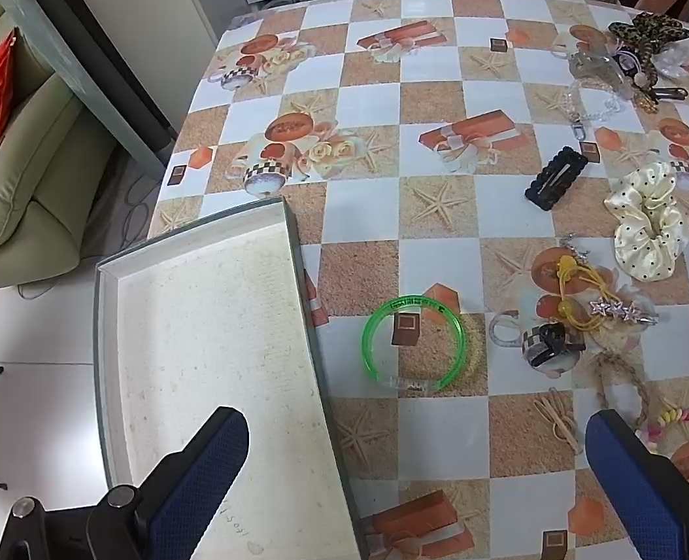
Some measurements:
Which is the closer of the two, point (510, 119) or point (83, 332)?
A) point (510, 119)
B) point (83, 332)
A)
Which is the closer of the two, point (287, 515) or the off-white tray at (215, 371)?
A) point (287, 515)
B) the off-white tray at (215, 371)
A)
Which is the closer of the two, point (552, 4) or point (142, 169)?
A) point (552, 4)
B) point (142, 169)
A)
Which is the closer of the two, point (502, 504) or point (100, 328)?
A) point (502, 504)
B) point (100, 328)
A)
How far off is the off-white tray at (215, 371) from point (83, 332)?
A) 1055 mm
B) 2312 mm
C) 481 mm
A)
